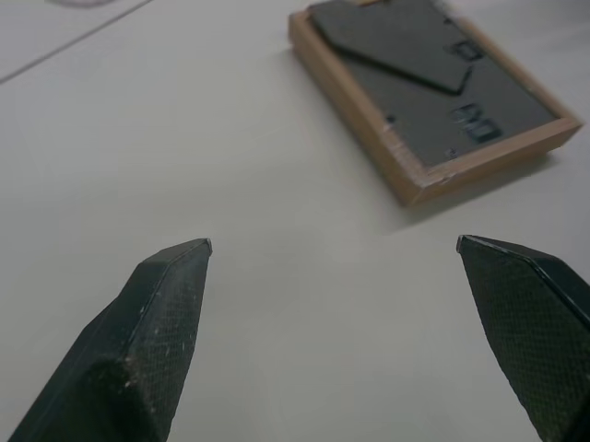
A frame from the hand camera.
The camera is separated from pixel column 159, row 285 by 0.07 m.
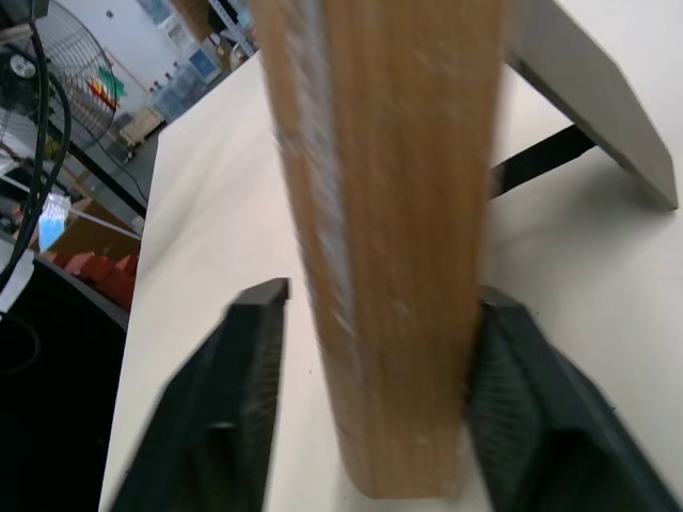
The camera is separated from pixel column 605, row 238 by 0.13 m.
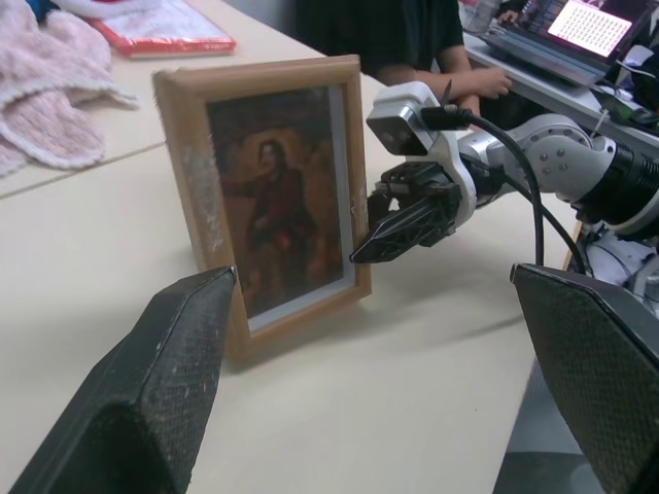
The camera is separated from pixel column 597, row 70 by 1.03 m.
